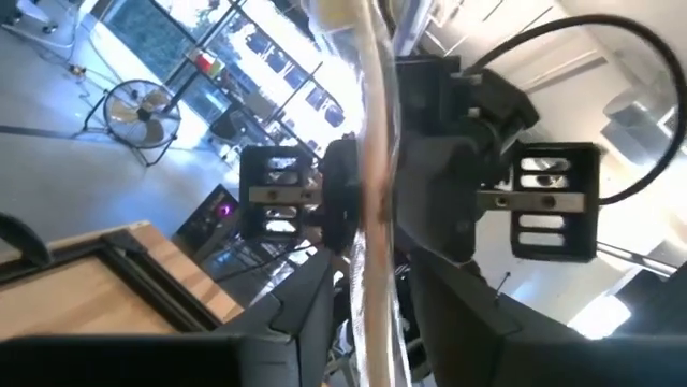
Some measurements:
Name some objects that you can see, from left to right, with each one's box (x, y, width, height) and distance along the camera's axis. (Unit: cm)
- black metal frame: [0, 230, 222, 102]; 60.0 cm
- black floor fan: [82, 80, 98, 87]; 296.6 cm

